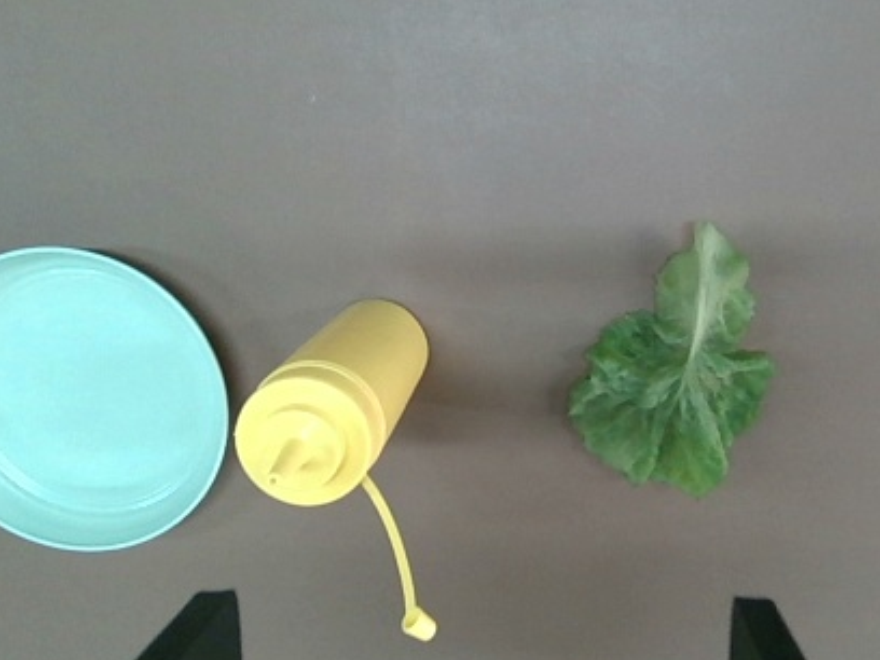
I need the width of the green lettuce leaf. Tell me briefly. -> Something like 10.6 cm.
I'd like the distance from the camera to the mint green plate. Tell me briefly. -> 53.5 cm.
How far from the green lettuce leaf at x=669, y=389 is the yellow mustard bottle at x=315, y=425? Tell me briefly. -> About 23.4 cm.
For the green lettuce leaf and the yellow mustard bottle, whose distance to the camera is larger? Tell me briefly. -> The green lettuce leaf is the more distant one.
